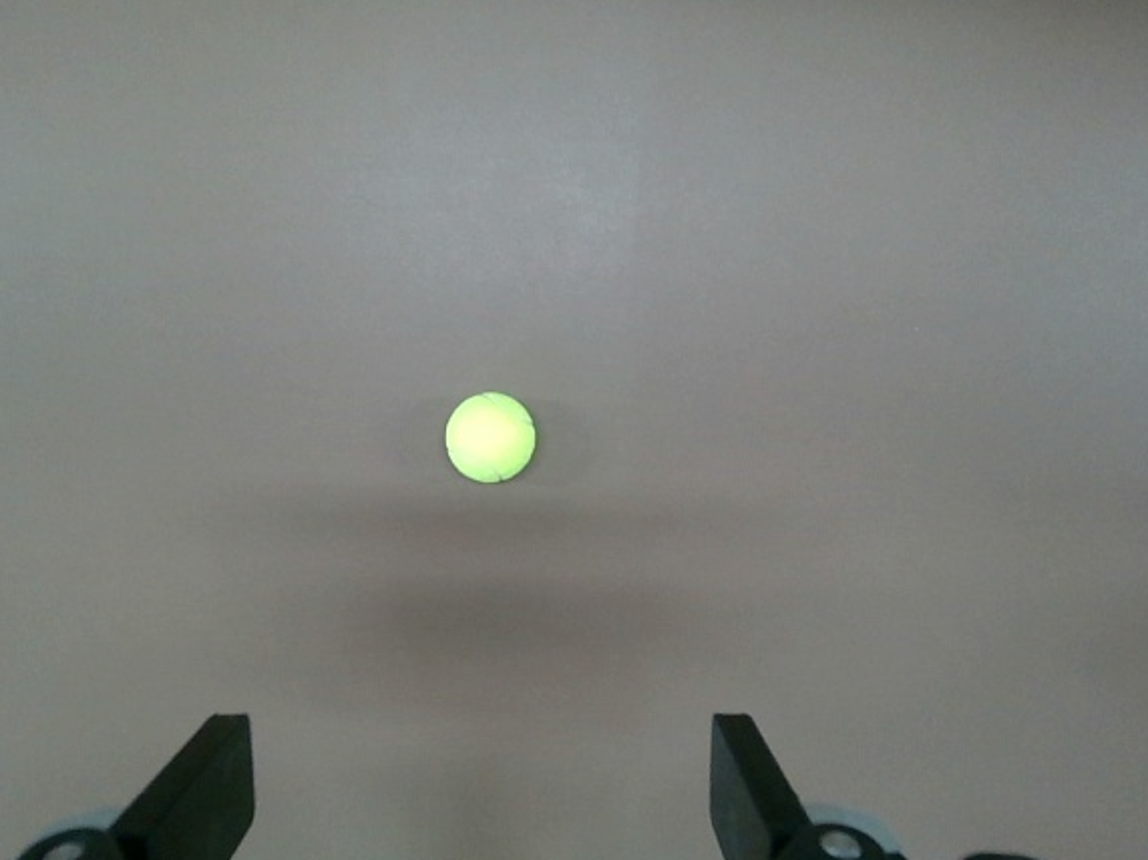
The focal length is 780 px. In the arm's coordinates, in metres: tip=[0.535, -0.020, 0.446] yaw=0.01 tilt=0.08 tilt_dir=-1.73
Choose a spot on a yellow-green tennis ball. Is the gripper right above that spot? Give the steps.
Yellow-green tennis ball: at (489, 428)
Going straight down, the gripper lands at: (526, 423)
Gap right in the picture ≈ -0.027 m
Gap up in the picture ≈ -0.003 m
Picture right, in the arm's axes = (cos(yaw), sin(yaw)) = (cos(0.01), sin(0.01)) = (1.000, 0.010)
Picture up, in the arm's axes = (-sin(yaw), cos(yaw)) = (-0.010, 1.000)
Move = gap right * picture right + gap up * picture up = -0.027 * (1.000, 0.010) + (-0.003) * (-0.010, 1.000) = (-0.027, -0.003) m
New position = tip + move = (0.535, -0.020) + (-0.027, -0.003) = (0.508, -0.023) m
Length of the move = sqrt((-0.027)^2 + (-0.003)^2) = 0.027 m
Lined up (within 0.02 m)? 0.027 >= 0.02, so no
